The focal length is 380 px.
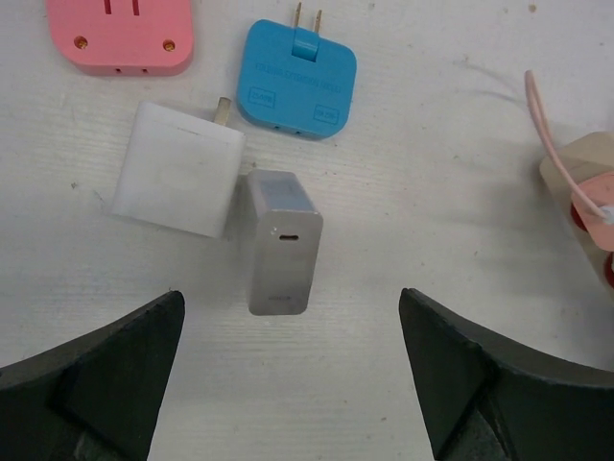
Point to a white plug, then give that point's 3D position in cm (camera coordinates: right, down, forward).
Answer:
[178,169], at (-6.5, -3.1, 17.9)

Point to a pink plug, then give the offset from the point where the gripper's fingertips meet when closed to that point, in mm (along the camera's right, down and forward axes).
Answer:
(120, 34), offset (-86, -122, 33)

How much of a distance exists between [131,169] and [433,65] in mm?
198

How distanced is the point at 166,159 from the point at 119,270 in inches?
2.76

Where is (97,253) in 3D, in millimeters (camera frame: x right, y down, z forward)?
(-116, 10, 199)

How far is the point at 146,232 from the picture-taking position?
20.5cm

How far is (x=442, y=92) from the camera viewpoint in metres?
0.25

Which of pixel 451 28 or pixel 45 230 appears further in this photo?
pixel 451 28

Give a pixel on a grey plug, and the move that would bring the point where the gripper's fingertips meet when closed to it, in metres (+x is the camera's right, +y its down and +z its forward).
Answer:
[281, 242], offset (-0.005, -0.021, 0.006)

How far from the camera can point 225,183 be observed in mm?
186

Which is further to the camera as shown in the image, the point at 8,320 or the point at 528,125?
the point at 528,125

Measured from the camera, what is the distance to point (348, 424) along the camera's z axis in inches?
9.84

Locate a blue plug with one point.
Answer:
(295, 80)

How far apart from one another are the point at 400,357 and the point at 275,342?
0.09m

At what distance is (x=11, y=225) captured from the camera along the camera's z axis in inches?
7.34

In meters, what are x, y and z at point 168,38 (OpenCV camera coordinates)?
(-0.073, -0.098, 0.187)

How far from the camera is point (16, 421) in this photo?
6.2 cm

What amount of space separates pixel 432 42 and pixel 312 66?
0.09m

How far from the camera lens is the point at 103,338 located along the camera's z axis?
0.311 feet

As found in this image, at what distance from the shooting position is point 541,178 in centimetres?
28.2
